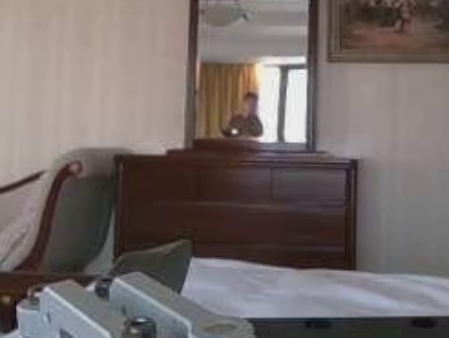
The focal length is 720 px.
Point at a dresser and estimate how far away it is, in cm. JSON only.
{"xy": [280, 209], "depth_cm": 332.2}
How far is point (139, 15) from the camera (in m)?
3.91
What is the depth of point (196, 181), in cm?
336.0
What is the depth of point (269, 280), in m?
1.68
